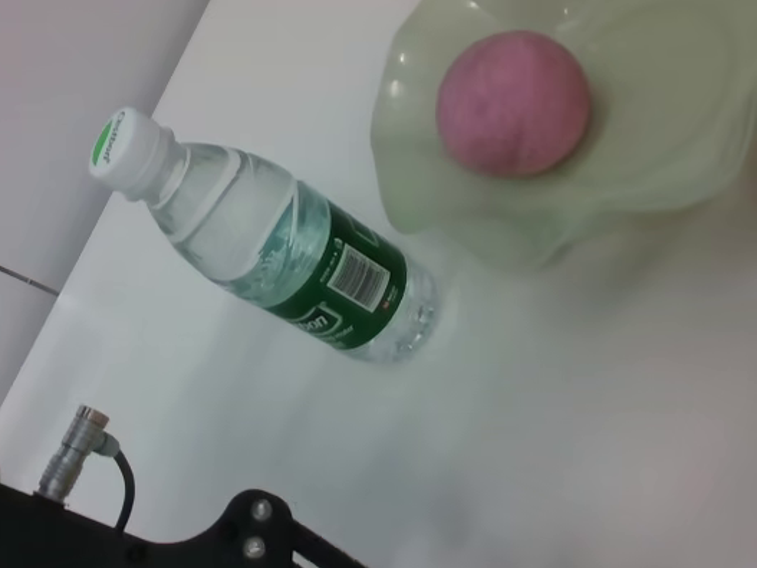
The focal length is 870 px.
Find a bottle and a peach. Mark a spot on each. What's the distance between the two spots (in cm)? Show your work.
Bottle: pixel (270, 240), depth ≈ 36.8 cm
Peach: pixel (513, 101), depth ≈ 37.5 cm
Offset across the image ≈ 12.0 cm
Depth offset = 37.5 − 36.8 = 0.7 cm
Distance = √(offset across the image² + depth offset²) = √(12.0² + 0.7²) = 12.0 cm
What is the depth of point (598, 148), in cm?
39.5
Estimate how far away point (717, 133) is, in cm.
35.3
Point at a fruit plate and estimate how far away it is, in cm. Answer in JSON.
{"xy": [441, 212], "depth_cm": 38.9}
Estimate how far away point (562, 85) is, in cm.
37.6
